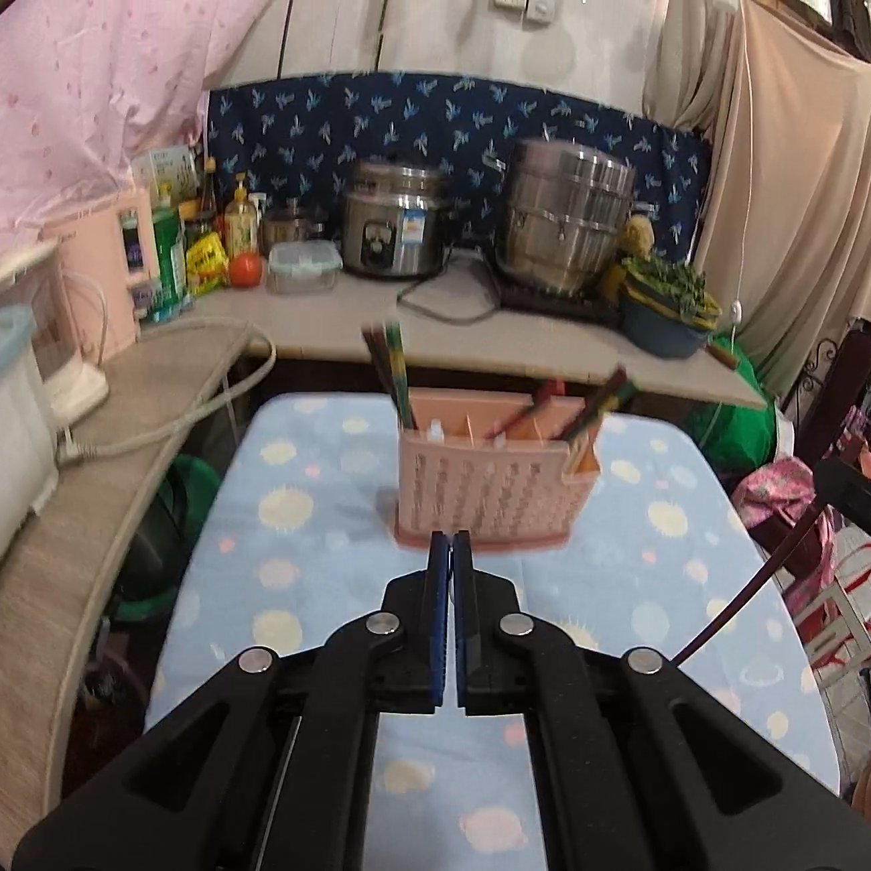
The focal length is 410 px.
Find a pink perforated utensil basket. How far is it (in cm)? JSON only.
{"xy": [514, 494], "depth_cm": 35.6}
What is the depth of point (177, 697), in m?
0.234
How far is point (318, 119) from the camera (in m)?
0.810
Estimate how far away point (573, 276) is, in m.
0.785
